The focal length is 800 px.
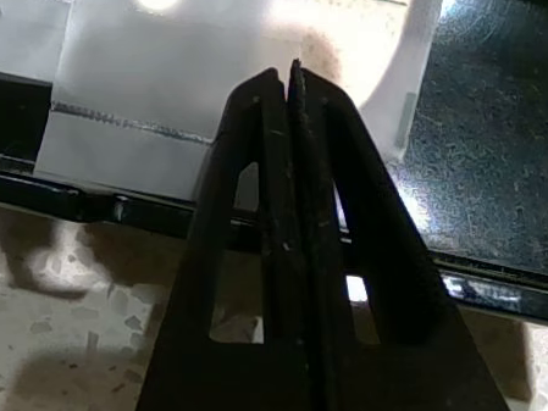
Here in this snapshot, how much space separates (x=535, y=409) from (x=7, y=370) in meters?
0.10

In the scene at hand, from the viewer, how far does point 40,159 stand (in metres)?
0.13

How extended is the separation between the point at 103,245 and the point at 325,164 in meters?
0.07

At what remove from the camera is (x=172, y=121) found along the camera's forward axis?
13.6cm

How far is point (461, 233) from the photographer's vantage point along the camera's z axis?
15.6cm

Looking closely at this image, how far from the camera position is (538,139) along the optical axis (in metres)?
0.15

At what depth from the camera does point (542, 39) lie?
153mm

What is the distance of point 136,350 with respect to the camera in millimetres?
156

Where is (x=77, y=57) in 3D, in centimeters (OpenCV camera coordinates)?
(-3.5, -2.6, 13.6)

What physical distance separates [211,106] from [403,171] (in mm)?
40

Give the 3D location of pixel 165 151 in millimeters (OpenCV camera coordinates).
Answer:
(-19, -9, 135)

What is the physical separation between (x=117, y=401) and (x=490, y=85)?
3.68 inches

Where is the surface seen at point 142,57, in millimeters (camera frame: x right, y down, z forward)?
(-23, -26, 135)

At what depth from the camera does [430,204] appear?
15.4 cm

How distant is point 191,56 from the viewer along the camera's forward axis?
135 mm

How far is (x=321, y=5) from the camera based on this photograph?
13.9cm
